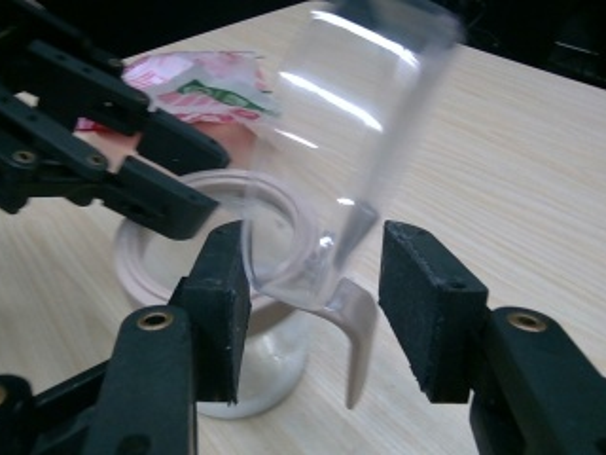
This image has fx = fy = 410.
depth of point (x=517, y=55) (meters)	1.65
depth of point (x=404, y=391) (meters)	0.21
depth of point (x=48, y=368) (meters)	0.21
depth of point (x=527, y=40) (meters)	1.58
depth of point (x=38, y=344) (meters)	0.22
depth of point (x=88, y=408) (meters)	0.06
